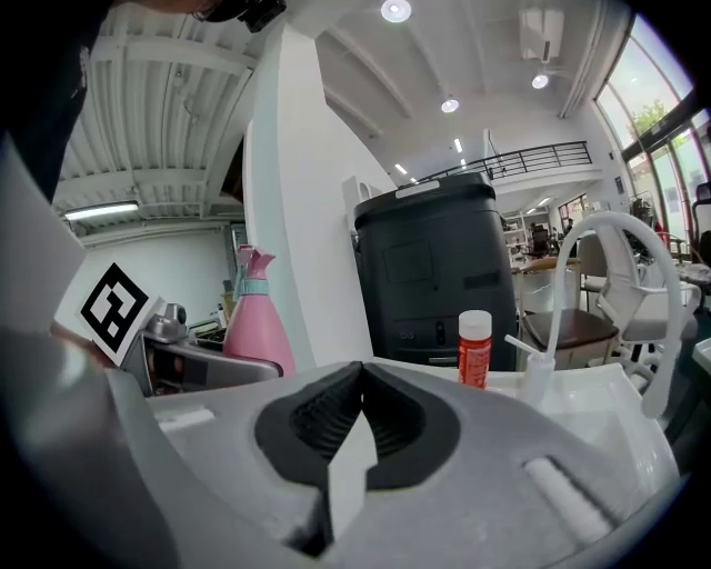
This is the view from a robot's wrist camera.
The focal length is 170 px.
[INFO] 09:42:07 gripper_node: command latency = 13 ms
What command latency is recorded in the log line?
13 ms
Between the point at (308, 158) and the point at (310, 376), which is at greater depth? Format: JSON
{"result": "point at (308, 158)"}
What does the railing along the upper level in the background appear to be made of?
The railing appears to be made of metal.
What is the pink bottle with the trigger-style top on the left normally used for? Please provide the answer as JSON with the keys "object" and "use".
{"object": "spray bottle", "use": "spraying liquid"}
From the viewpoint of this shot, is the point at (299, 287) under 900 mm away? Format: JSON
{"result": true}
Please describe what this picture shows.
The picture shows a wide-angle view past a grey gripper with black pads, facing a pink spray bottle, a small red container with a white cap, a large black appliance or bin, and a bright, high-ceilinged room with chairs and windows.
